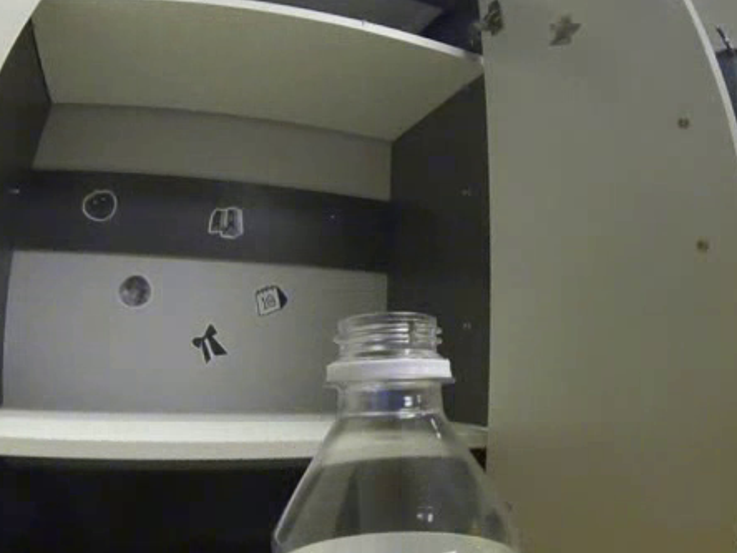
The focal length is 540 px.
> Compare the depth of the surface at column 329, row 479 and the surface at column 279, row 72. Which is farther?
surface at column 279, row 72
> How far does the surface at column 221, row 525 lie from the point of view of this shot? Use centimeters. Number only.
56.6
> checking depth order, the surface at column 312, row 241 or the surface at column 722, row 532 nearer the camera?
surface at column 722, row 532
> Seen from the camera, which is farther off, the surface at column 440, row 372 or the surface at column 709, row 331?
surface at column 709, row 331
> Find the distance between the surface at column 221, row 525 and the surface at column 279, row 72. Use centimeters. Number only.
62.3
> The surface at column 722, row 532 to the surface at column 709, row 331, how far? Use centimeters. Number only.
13.7
